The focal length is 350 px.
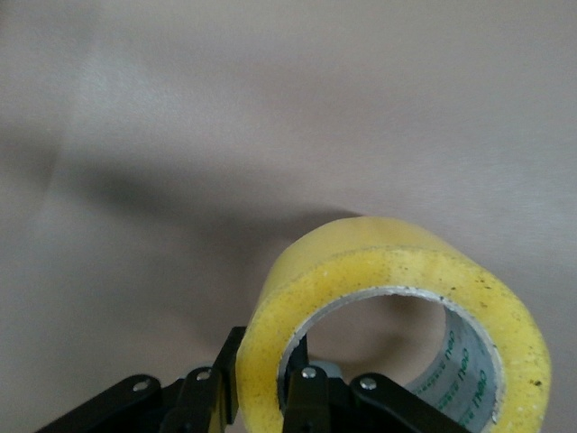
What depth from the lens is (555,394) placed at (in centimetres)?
17.5

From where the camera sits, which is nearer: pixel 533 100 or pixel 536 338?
pixel 536 338

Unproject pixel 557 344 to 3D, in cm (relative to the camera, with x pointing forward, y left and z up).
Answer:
(17.4, -13.4, -6.4)

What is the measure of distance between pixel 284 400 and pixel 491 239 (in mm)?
128

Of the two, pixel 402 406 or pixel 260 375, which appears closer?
pixel 402 406

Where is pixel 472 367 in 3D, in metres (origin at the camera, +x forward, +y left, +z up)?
(0.135, -0.071, -0.058)

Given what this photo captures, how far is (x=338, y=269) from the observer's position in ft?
0.377

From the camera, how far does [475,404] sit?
128 mm

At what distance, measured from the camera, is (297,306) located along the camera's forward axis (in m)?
0.118

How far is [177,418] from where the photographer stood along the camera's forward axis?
0.089 m

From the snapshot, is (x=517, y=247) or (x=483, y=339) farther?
(x=517, y=247)

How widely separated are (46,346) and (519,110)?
29.2 cm

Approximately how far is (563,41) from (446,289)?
0.476ft

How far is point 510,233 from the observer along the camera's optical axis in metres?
0.175

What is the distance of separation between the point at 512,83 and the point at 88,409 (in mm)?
219

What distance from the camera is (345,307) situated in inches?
7.11

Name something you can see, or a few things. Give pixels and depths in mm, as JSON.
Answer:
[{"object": "tape", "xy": [397, 271], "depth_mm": 113}]

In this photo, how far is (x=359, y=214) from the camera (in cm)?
18.2
